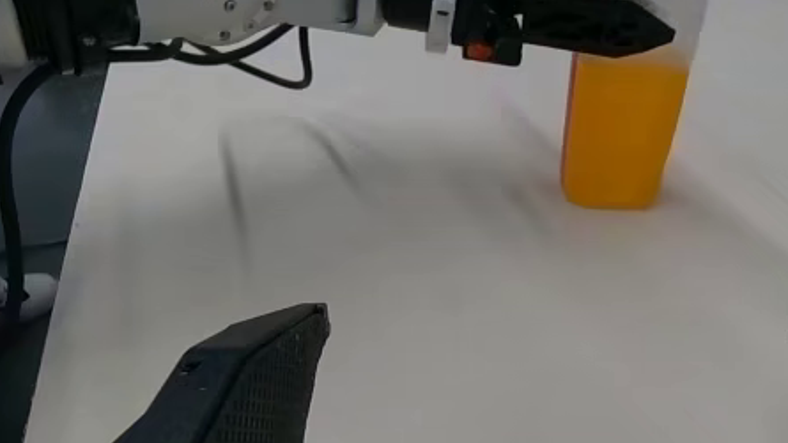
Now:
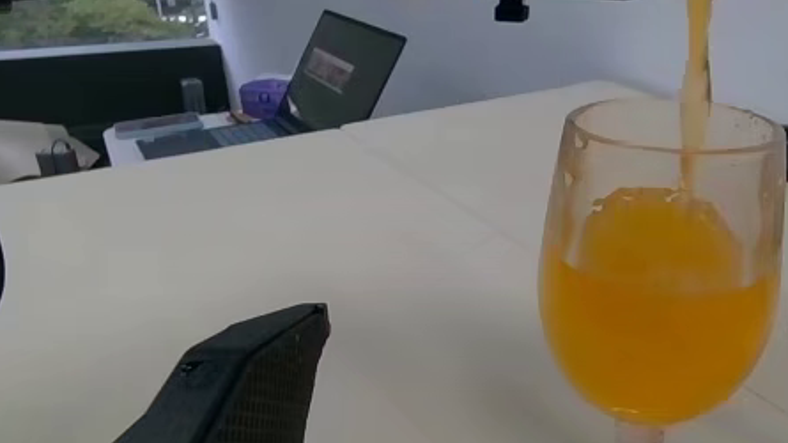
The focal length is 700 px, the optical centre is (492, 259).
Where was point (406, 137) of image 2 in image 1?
hidden
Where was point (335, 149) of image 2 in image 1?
hidden
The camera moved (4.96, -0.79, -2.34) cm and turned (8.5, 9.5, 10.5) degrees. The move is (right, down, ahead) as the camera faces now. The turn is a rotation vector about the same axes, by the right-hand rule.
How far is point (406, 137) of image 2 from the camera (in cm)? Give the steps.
Same point in image 1: hidden, so can't triangulate
Depth ~ 74.7 cm
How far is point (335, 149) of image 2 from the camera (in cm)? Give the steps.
Same point in image 1: hidden, so can't triangulate
Depth ~ 71.2 cm
